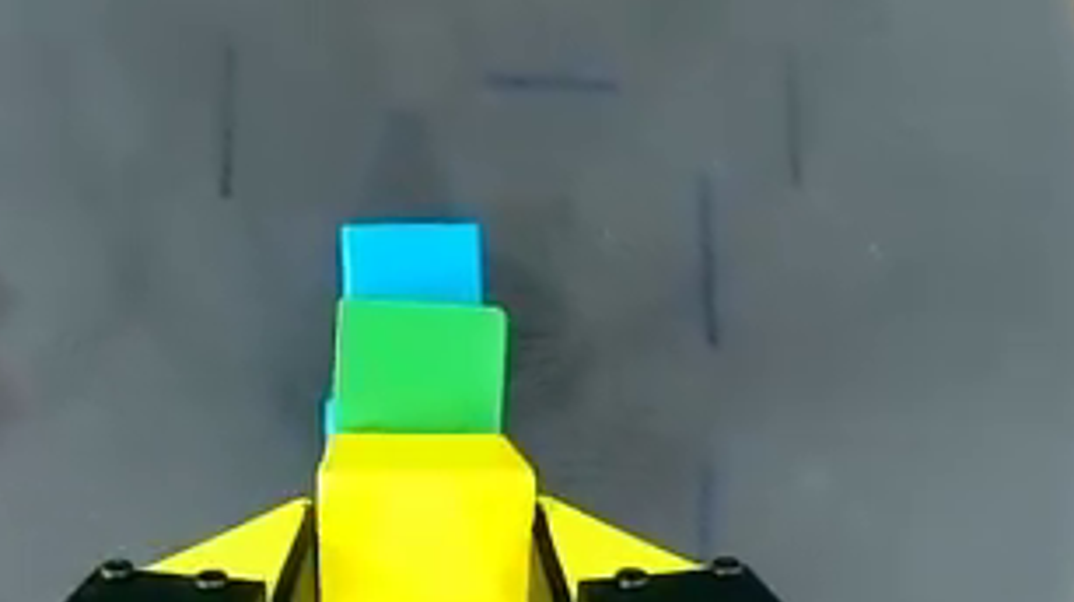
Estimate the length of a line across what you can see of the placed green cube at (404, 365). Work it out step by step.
Real size ≈ 3.0 cm
Opposite edges: (337, 365), (505, 365)
Size in pixels = 505 - 337 = 168 px
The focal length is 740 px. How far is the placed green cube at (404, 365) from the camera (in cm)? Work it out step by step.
Depth = focal length * real size / size in pixels = 740 * 3.0 / 168 = 13.2 cm
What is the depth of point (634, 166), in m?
0.20
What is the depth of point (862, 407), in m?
0.20
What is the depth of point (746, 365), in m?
0.19
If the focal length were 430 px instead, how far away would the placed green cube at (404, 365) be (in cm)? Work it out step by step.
Depth = focal length * real size / size in pixels = 430 * 3.0 / 168 = 7.7 cm
